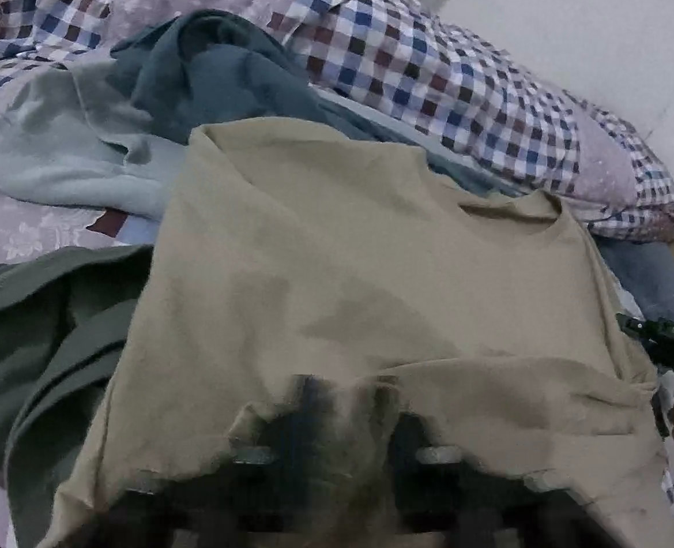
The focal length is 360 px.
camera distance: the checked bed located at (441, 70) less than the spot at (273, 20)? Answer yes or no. No
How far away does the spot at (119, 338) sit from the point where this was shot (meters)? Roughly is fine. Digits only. 0.10
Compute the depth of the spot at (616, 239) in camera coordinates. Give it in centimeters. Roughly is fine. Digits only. 81
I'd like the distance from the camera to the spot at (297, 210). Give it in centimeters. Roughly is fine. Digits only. 21
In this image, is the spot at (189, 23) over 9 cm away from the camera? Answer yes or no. Yes
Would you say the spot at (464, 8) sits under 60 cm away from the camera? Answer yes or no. No
